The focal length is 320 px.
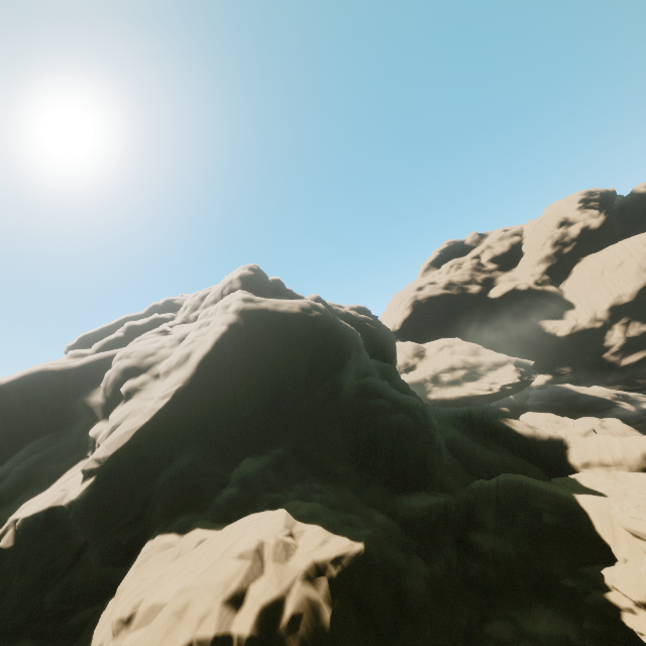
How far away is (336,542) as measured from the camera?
458 inches

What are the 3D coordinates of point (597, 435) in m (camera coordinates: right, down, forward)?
(25.49, 10.47, 30.05)

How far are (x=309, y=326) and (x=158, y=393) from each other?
1232 centimetres

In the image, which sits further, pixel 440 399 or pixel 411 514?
pixel 440 399

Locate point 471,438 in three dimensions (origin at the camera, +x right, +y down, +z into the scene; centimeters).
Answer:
(1409, 1094, 3058)

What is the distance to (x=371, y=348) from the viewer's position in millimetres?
47531

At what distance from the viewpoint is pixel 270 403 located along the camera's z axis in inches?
883

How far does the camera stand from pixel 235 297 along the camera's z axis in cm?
2986

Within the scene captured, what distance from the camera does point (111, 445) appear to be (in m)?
17.3

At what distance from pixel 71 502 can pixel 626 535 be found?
2339 cm

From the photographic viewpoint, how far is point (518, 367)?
66562mm

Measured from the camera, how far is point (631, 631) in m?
9.77

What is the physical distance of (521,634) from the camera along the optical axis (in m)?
12.2

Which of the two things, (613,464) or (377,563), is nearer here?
(377,563)

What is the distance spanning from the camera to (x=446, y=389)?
71938 millimetres

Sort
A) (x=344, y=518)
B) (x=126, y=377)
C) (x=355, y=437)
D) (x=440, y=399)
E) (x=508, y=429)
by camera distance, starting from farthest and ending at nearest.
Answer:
(x=440, y=399) > (x=508, y=429) > (x=126, y=377) > (x=355, y=437) > (x=344, y=518)

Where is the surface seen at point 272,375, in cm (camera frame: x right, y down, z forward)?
(-361, 376, 2291)

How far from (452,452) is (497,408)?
1280 centimetres

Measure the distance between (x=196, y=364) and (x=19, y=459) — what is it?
14015mm

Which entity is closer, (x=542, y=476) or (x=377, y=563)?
(x=377, y=563)

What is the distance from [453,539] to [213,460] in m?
13.6

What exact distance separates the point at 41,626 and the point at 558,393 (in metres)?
82.4

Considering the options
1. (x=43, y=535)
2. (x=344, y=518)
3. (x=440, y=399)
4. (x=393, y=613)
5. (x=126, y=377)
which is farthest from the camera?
(x=440, y=399)
